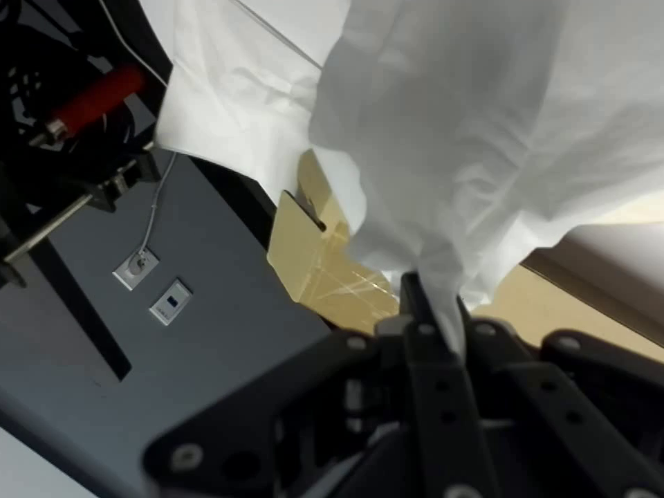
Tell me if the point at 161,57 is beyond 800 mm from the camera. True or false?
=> False.
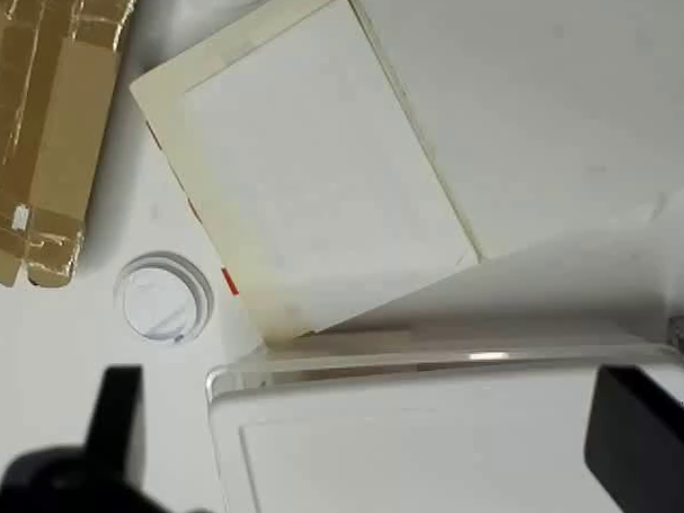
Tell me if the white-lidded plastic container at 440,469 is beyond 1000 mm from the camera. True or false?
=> False.
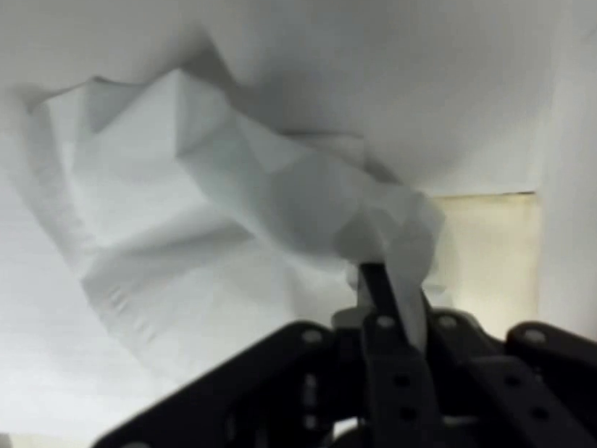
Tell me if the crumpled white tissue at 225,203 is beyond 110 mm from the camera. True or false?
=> True.
